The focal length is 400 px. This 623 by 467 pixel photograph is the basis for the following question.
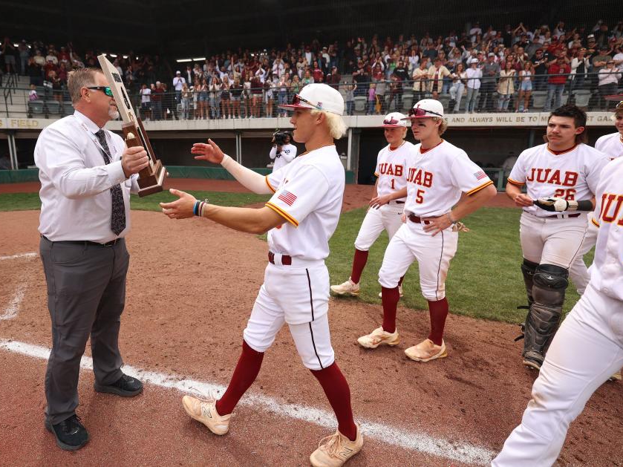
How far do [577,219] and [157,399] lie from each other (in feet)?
13.0

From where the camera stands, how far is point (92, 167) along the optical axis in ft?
8.40

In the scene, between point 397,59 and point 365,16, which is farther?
point 365,16

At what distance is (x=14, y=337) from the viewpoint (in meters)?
3.93

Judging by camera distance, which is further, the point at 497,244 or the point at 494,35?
the point at 494,35

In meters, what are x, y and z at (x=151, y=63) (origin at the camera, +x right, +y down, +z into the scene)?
(-11.11, -11.82, 27.26)

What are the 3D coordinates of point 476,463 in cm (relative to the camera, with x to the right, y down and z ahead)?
(105, 147, 257)

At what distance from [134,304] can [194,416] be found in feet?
8.17

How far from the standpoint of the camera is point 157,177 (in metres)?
2.64

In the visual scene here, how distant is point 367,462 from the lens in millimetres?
2561

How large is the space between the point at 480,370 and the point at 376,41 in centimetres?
2122

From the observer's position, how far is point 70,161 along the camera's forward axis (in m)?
2.34

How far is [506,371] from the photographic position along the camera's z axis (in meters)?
3.66

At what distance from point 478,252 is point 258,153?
55.6 ft

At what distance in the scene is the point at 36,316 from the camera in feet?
14.5

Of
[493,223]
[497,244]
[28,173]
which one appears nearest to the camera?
[497,244]

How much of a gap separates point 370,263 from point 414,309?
6.24 feet

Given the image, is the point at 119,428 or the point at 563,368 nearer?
the point at 563,368

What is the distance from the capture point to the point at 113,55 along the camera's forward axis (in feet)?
88.4

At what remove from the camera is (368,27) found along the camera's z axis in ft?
78.5

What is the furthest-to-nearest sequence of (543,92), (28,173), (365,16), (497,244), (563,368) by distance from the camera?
1. (365,16)
2. (28,173)
3. (543,92)
4. (497,244)
5. (563,368)

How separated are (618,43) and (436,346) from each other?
727 inches

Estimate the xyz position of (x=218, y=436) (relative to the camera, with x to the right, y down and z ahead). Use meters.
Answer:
(-0.64, 1.40, 2.71)
